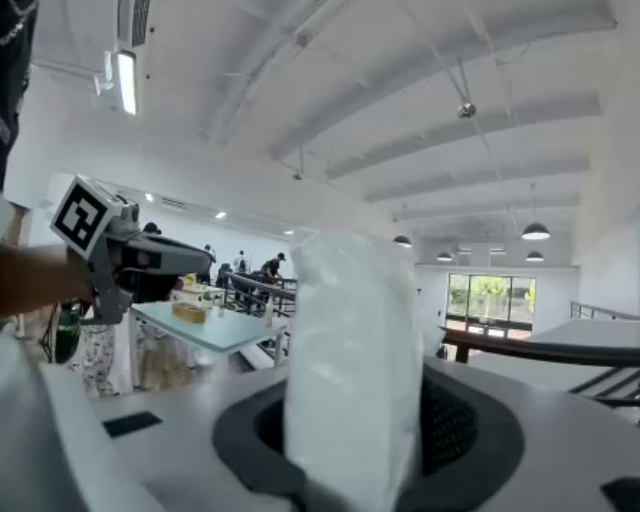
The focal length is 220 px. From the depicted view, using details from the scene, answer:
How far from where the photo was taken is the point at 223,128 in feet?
10.699

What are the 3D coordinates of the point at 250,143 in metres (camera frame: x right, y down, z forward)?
(-1.459, -2.205, 4.108)

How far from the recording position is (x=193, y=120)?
10.531 ft

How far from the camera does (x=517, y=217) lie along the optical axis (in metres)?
4.141

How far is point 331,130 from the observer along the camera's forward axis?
342.5cm

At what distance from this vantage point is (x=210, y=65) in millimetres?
2105

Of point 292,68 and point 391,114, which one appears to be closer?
point 292,68

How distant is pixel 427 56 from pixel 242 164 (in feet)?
13.105

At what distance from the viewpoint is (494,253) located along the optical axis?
523.5 cm

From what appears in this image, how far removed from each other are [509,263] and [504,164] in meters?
3.510

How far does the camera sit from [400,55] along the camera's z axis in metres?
1.731

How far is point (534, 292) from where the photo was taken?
4.345 m

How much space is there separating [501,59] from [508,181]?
2.964 metres

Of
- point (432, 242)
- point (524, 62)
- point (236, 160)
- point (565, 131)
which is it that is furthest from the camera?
point (432, 242)

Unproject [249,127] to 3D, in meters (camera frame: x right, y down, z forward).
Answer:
(-1.347, -2.241, 3.581)

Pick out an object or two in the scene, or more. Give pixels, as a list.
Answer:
- tissue (345, 373)

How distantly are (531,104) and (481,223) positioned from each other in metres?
4.060

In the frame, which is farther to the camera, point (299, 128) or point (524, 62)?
point (299, 128)
